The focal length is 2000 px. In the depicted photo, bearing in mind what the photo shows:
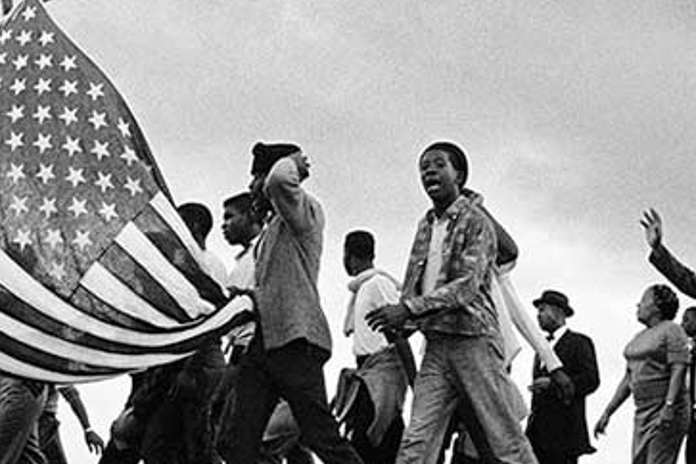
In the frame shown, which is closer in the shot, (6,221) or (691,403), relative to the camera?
(6,221)

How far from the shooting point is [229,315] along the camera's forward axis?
11.2 m

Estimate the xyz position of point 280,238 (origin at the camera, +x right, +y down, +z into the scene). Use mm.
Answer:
(-339, 34, 10102)

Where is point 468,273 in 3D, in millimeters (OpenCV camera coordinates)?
(609, 207, 10154)

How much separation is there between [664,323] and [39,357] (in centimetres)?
535

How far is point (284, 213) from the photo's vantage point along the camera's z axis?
9.91 m

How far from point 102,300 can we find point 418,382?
1804 millimetres

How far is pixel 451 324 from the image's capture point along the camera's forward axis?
404 inches

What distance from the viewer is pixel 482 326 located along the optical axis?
10287mm

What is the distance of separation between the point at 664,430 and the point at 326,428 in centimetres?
469

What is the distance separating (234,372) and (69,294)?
3.40ft

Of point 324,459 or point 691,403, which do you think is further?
point 691,403

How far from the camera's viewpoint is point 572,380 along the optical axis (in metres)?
13.4

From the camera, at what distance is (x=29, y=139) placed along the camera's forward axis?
11254 millimetres

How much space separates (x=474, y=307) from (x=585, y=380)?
364 centimetres

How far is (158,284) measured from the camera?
11105mm

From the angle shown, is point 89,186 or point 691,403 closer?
point 89,186

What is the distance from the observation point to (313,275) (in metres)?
10.0

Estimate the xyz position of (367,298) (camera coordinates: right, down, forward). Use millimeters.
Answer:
(120, 416, 12654)

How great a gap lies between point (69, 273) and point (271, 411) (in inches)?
62.2

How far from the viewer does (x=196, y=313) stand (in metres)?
11.1
